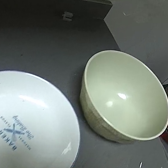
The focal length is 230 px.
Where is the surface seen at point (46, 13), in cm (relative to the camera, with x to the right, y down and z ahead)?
(-7.2, -14.7, 44.5)

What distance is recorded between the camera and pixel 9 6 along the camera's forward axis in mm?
400

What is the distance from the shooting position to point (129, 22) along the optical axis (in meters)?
0.591

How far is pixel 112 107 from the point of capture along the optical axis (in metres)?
0.376

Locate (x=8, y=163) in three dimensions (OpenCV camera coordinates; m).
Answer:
(-0.092, 0.097, 0.254)

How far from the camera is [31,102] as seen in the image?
307 millimetres

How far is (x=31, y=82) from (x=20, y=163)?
0.112 metres

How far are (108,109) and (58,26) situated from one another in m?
0.194

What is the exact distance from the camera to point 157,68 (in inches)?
34.82

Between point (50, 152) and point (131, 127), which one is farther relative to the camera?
point (131, 127)

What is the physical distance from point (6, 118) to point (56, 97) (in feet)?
0.243

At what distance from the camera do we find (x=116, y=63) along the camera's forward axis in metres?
0.359

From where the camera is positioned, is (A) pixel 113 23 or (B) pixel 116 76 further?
(A) pixel 113 23

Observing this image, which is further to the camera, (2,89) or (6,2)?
(6,2)

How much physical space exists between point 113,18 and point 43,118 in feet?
1.178

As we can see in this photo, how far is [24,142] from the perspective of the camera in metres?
0.278

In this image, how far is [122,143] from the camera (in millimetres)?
317
